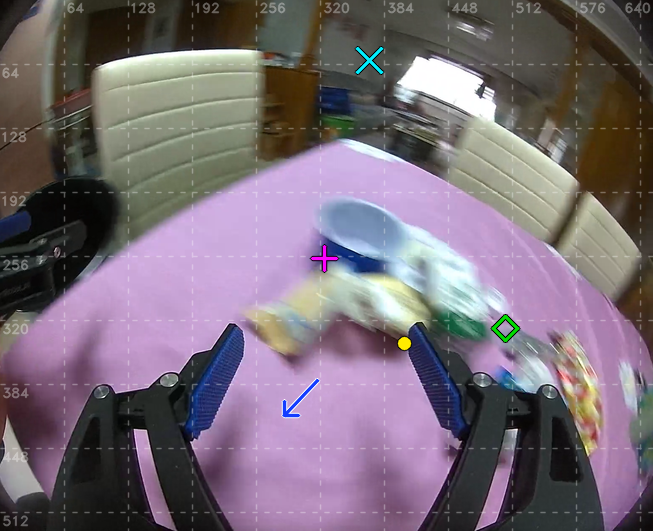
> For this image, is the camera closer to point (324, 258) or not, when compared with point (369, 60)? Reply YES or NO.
YES.
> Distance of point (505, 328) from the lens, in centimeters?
25.1
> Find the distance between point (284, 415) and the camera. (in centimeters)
15.1
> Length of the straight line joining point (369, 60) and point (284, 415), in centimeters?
581.0
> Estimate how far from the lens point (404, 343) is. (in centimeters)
21.3
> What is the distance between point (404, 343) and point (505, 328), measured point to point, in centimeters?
15.0
